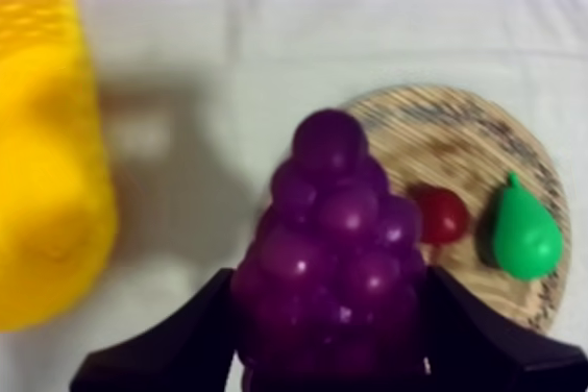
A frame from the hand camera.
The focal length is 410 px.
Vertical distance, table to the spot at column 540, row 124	0 cm
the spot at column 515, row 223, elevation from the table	5 cm
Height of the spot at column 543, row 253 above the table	6 cm
